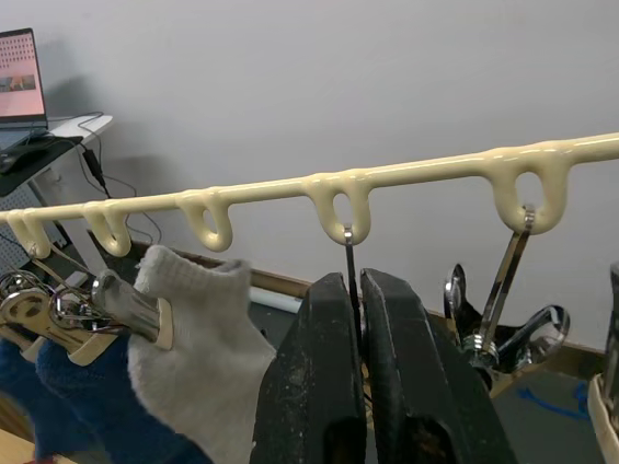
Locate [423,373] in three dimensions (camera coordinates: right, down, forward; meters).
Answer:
(0.017, 0.022, 0.064)

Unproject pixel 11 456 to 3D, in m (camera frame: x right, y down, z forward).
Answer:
(-0.243, 0.184, 0.346)

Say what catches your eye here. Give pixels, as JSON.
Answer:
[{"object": "bar", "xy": [425, 173]}]

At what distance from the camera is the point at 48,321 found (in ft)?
0.500

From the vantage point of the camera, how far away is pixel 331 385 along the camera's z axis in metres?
0.062

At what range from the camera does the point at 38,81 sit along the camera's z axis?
101.1 centimetres

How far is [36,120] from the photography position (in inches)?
40.43

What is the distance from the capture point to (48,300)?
14.9 centimetres

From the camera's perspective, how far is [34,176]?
868 millimetres

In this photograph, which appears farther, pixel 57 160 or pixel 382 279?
pixel 57 160

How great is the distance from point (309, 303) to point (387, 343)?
1.7cm

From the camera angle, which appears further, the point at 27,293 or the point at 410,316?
the point at 27,293

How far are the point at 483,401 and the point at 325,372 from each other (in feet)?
0.078

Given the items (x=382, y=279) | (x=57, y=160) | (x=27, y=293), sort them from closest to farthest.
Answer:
(x=382, y=279) < (x=27, y=293) < (x=57, y=160)

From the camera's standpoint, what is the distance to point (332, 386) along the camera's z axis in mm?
62

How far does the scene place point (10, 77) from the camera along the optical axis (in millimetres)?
1035
